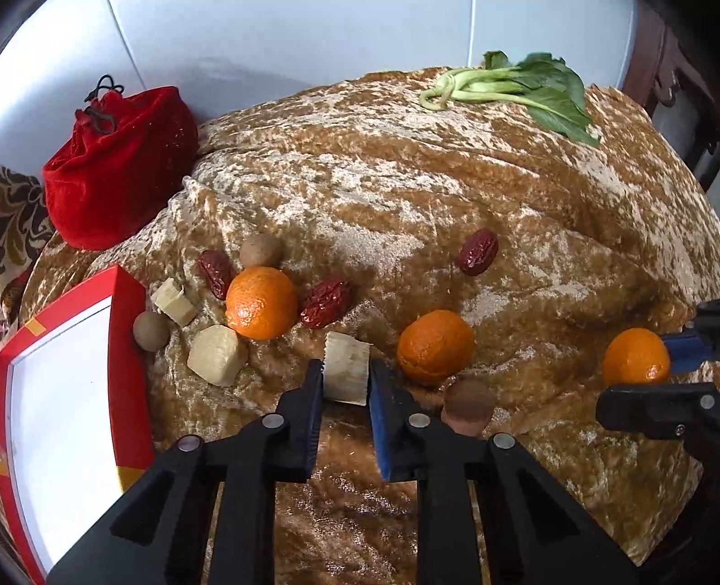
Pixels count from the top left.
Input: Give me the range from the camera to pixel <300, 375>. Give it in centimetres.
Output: Approximately 12.4 cm
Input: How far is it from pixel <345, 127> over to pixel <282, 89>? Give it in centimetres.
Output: Approximately 15.3 cm
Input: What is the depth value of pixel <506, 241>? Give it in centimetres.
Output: Approximately 15.1 cm
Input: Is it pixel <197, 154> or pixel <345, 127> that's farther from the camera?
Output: Pixel <197, 154>
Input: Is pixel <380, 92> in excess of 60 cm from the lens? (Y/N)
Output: N
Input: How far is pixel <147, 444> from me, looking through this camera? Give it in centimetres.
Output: Approximately 9.3 cm
